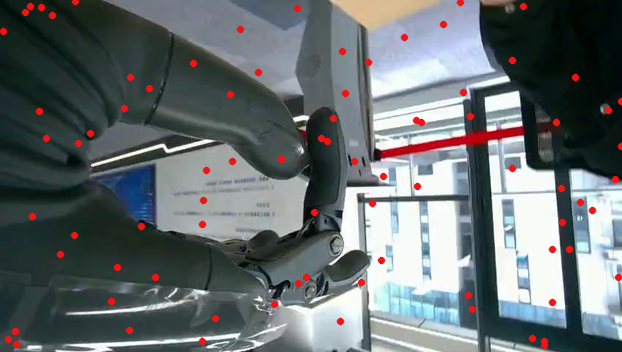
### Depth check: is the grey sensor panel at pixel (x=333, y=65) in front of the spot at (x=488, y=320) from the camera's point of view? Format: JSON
{"answer": true}

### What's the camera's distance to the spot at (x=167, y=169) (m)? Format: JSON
{"answer_m": 5.08}

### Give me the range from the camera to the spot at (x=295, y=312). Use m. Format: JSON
{"answer_m": 3.22}

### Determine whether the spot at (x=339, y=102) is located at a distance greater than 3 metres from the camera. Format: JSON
{"answer": false}

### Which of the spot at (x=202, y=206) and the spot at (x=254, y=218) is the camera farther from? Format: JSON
{"answer": "spot at (x=202, y=206)"}

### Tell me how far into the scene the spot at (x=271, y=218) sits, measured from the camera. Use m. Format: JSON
{"answer_m": 3.60}

